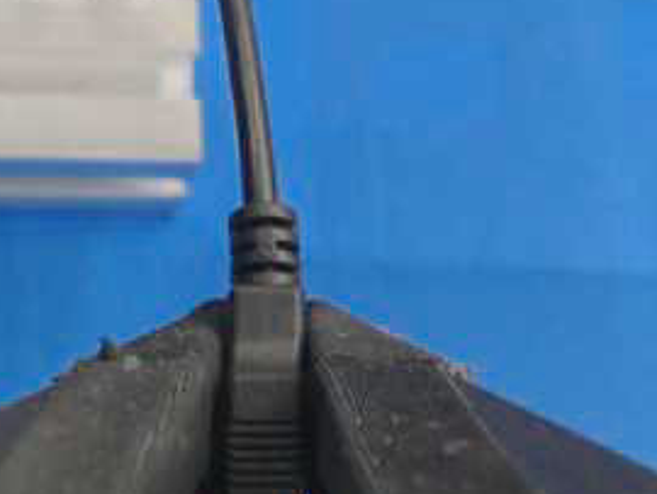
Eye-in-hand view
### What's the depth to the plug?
Around 14.0 cm.

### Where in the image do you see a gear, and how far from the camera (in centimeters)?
I can't answer that: there isn't a gear in the photo.

